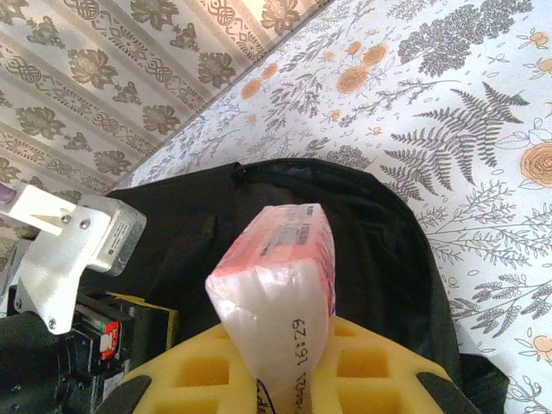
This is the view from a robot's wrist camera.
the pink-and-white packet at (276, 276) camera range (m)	0.067
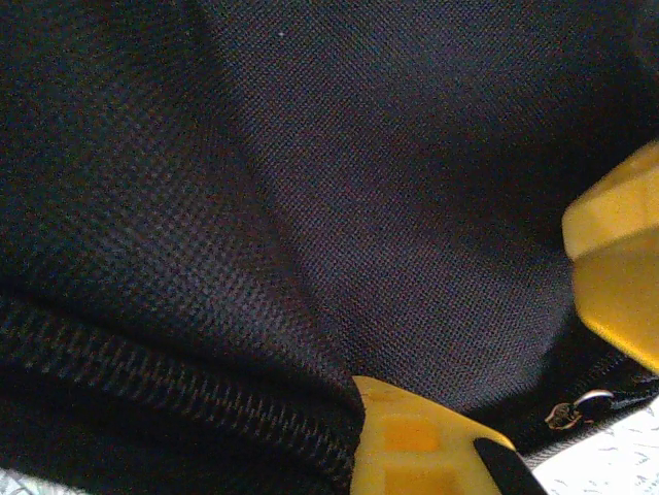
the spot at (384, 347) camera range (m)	0.105
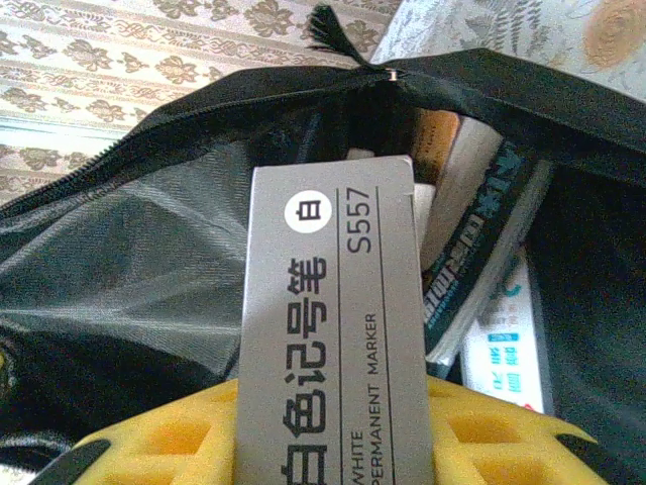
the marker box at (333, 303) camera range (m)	0.069
